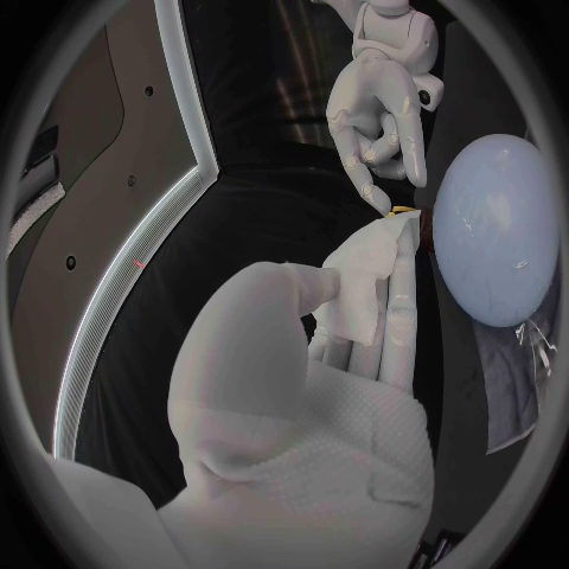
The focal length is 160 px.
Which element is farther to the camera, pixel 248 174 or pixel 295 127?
pixel 248 174

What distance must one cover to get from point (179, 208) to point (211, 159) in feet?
1.625

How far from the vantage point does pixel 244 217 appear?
101.5 cm

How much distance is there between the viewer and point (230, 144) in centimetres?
116.0

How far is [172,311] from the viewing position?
75.2 centimetres

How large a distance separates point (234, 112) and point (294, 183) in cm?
69.8

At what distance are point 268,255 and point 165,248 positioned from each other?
0.846 meters

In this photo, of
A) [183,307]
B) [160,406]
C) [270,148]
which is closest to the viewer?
[160,406]

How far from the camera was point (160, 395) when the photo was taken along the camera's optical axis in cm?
54.9

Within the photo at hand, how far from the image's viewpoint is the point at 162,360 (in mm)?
627

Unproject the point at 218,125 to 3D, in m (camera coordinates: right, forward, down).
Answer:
(-0.594, 1.069, -1.129)

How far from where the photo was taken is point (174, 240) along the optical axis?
103.2 centimetres

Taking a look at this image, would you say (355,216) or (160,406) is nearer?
(160,406)

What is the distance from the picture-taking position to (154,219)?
94.9 cm

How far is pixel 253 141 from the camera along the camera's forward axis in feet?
3.524

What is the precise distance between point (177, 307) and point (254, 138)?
1120mm

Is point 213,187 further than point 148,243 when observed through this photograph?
Yes

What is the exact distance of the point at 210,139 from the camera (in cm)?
116.4

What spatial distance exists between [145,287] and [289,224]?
3.420ft

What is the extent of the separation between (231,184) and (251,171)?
0.200m

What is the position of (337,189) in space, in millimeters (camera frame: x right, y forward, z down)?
(355, 1014, -540)

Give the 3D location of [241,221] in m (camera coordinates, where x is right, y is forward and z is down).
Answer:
(-0.297, 1.001, -0.340)

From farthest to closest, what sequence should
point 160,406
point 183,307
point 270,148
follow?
point 270,148 → point 183,307 → point 160,406
